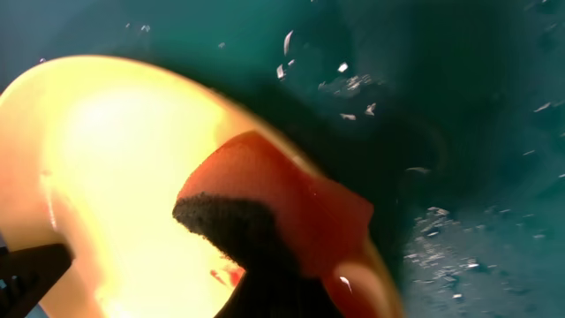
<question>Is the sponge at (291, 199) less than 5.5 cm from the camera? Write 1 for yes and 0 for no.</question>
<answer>0</answer>
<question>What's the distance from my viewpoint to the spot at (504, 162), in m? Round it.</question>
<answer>0.07</answer>
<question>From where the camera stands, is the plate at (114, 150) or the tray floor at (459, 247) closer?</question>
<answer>tray floor</answer>
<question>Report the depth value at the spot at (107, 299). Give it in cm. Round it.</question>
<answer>16</answer>
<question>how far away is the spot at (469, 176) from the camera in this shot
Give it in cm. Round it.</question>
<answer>8</answer>
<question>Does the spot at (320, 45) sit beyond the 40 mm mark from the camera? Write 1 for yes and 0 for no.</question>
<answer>1</answer>
